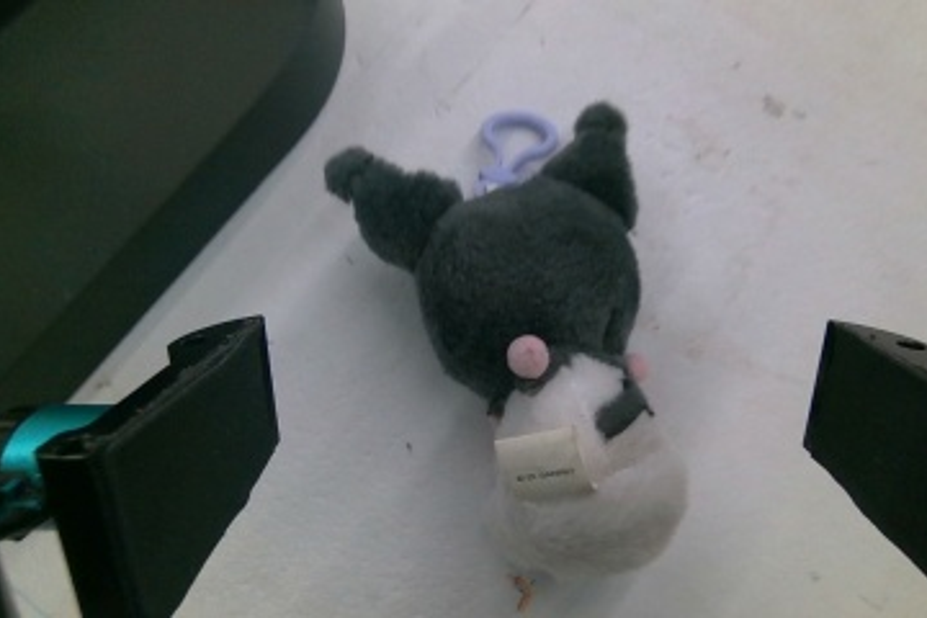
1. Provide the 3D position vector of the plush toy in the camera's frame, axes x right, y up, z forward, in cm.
(0.8, 1.4, 13.7)
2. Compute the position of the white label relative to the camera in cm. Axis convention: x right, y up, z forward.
(1.1, -3.1, 11.7)
